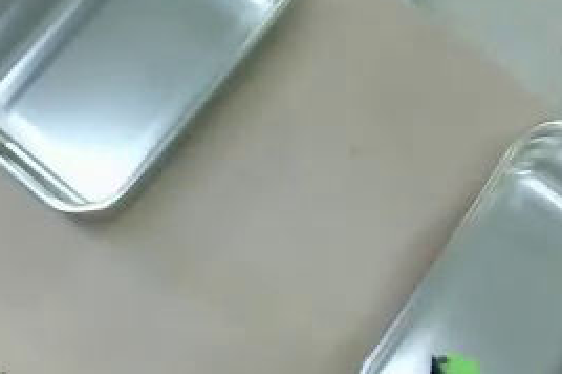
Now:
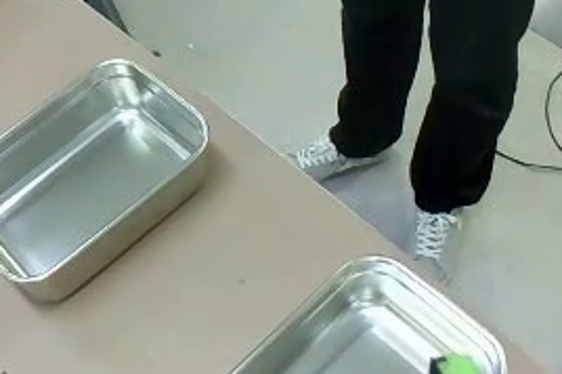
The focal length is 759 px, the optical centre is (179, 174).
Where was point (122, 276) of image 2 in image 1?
[194, 166]
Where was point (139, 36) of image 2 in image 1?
out of view
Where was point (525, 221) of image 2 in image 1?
out of view
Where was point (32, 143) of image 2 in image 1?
out of view
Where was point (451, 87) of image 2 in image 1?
out of view
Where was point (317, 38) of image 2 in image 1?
out of view
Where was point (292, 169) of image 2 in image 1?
out of view
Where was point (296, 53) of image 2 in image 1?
out of view
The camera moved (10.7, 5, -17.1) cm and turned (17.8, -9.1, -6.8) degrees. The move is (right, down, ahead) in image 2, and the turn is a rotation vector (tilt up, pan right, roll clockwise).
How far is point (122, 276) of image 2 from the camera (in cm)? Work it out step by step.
Same point in image 1: (194, 166)
Lens distortion: small
Corrected for the turn = (194, 166) rotated by (-17.8, 9.1, 6.8) degrees = (307, 420)
Disparity in x = 307 - 122 = 185 px
Pixels from centre = 307 - 179 = 128 px
Depth = (focal length * move right - pixels from centre * move ahead) / disparity = (759 * 10.7 - 128 * (-17.1)) / 185 = (8121.3 - (-2188.8)) / 185 = 10310.1 / 185 = 55.7 cm
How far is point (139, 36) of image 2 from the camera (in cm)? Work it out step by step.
Same point in image 1: out of view, so can't triangulate
Depth ~ 197.6 cm
